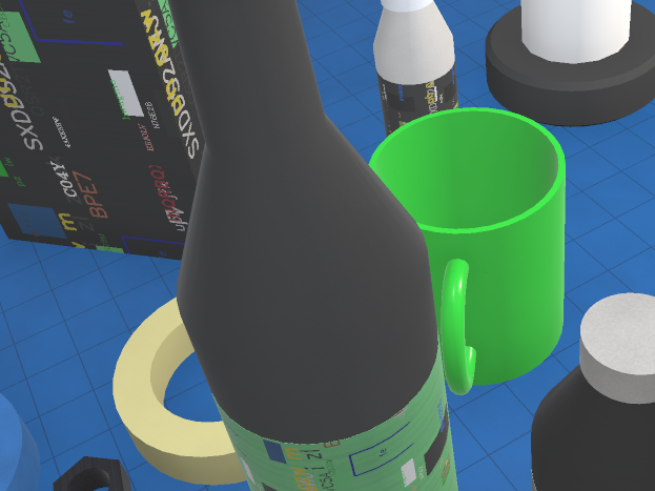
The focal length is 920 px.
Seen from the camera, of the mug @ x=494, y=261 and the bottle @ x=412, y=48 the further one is the bottle.
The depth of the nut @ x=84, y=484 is 45.0 cm.
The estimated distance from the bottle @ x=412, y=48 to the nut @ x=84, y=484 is 28.3 cm.
